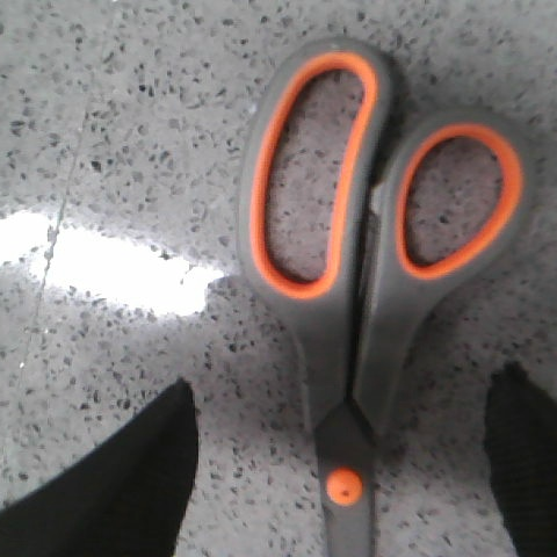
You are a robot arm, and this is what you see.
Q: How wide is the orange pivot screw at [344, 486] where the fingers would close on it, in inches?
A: 0.4 inches
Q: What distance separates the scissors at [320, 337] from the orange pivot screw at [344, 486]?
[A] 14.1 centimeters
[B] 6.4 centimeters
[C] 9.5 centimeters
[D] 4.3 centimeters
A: [D]
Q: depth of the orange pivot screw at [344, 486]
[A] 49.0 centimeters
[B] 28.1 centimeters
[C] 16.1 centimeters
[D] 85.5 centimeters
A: [C]
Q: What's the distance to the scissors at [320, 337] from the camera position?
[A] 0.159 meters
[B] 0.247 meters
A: [A]
